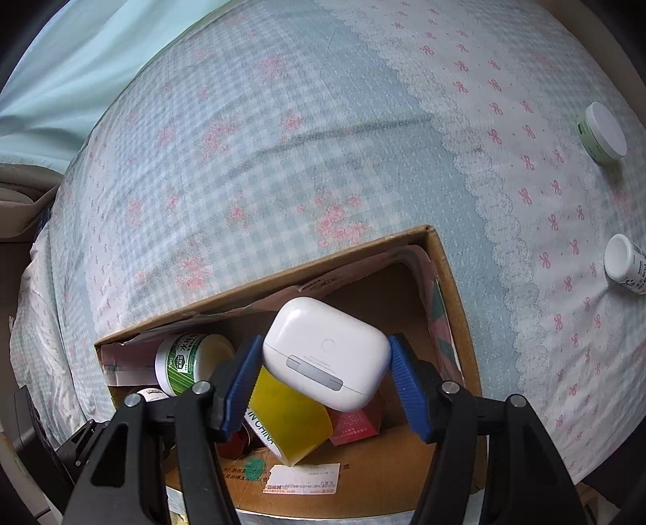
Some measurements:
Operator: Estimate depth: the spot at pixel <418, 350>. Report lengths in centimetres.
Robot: It's roughly 18.3 cm from the lens.
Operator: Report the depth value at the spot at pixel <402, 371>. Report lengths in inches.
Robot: Somewhere near 3.5 in.
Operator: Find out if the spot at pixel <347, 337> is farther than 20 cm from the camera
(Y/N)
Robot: N
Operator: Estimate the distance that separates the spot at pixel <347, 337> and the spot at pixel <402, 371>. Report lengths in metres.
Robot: Close to 0.028 m.
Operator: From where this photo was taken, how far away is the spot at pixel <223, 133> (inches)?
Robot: I'd say 8.8 in.
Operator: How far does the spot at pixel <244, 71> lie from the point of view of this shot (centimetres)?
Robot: It's 21.5 cm away.
